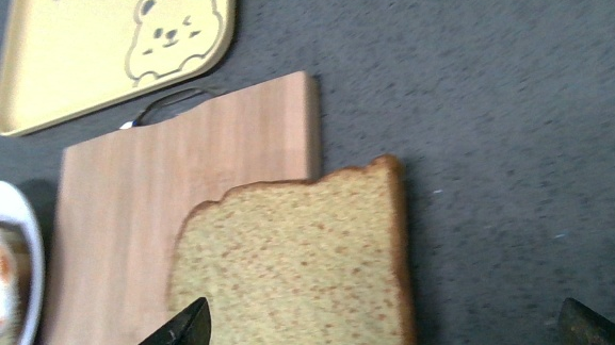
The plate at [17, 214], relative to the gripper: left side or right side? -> The plate at [17, 214]? left.
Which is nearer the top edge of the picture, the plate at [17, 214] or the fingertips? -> The plate at [17, 214] is nearer the top of the picture than the fingertips.
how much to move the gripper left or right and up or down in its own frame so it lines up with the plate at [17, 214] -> It's 0.273 m left and 0.102 m down in the gripper's frame.
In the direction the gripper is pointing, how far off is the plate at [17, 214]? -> Close to 0.221 m.
